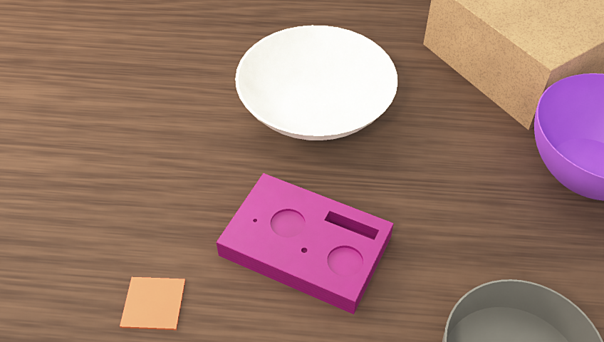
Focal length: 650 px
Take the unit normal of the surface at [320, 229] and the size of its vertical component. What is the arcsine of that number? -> 90°.
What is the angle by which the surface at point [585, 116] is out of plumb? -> 35°.
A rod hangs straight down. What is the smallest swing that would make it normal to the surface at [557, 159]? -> 84°.
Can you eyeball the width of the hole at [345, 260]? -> 34 mm.
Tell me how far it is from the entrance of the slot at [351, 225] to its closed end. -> 17 mm.
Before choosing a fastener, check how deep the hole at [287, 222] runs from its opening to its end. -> 3 mm.
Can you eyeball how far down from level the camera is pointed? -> 50°.
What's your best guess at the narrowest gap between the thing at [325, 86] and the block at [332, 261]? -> 49 mm.
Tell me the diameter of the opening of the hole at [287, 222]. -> 34 mm.
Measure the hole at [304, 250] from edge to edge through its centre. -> 6 mm.
